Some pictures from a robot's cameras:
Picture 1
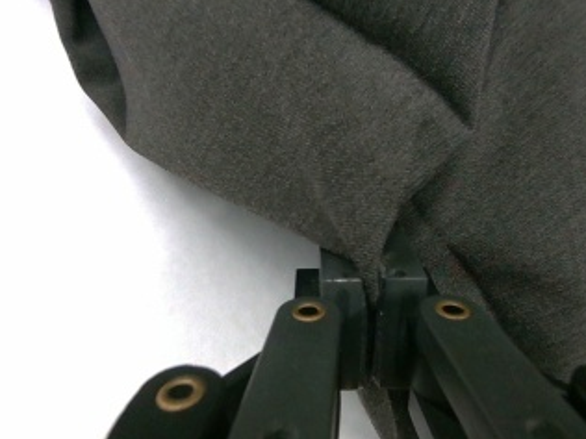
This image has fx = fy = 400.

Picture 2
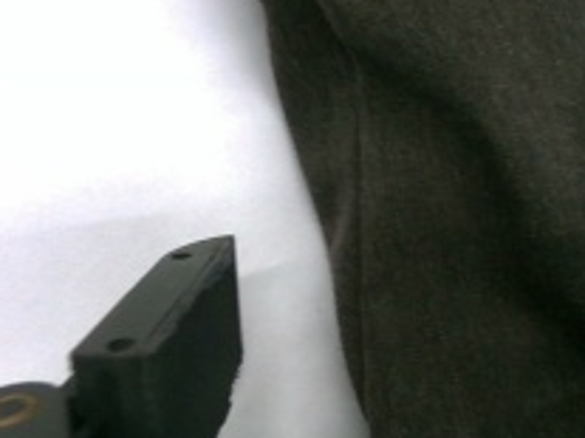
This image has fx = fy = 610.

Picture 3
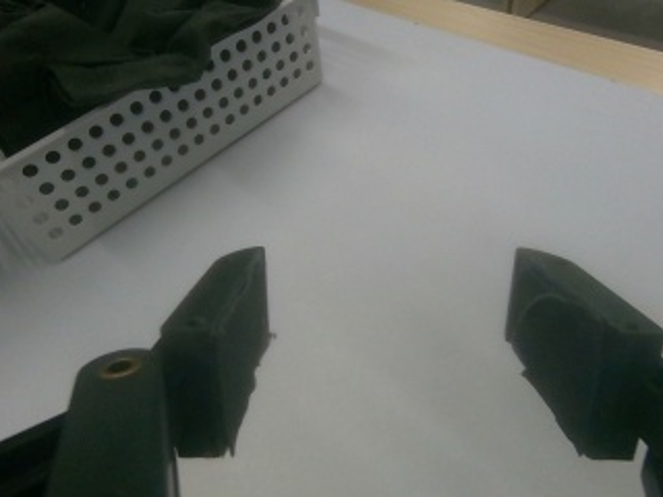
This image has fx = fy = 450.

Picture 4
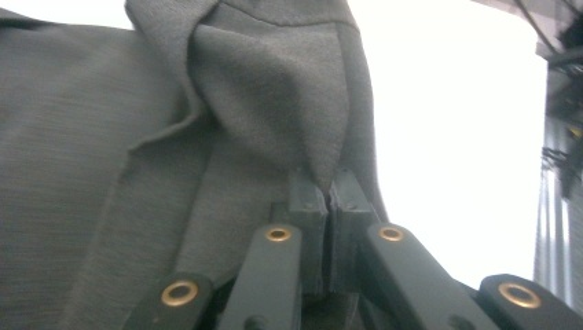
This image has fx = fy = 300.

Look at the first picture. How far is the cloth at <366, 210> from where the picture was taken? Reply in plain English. I'd estimate 86 millimetres.
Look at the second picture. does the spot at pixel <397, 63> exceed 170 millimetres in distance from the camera no
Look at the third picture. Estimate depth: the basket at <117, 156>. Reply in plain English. It's about 309 millimetres away.
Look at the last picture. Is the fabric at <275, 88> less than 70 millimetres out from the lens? no
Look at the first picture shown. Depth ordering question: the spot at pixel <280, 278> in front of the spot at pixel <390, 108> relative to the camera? no
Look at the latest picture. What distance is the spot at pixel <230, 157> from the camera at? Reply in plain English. 160 millimetres.
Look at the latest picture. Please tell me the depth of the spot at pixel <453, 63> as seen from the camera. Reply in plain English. I'd estimate 299 millimetres.
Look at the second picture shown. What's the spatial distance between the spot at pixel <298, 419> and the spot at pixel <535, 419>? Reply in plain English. Around 45 millimetres, point to point.
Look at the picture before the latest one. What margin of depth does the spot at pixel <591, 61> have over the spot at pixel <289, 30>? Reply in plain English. Roughly 63 millimetres farther from the camera.
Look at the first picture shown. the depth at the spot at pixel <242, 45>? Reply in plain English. Depth: 87 millimetres.
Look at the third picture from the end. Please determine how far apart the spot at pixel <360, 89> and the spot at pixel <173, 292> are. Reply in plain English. Around 45 millimetres.
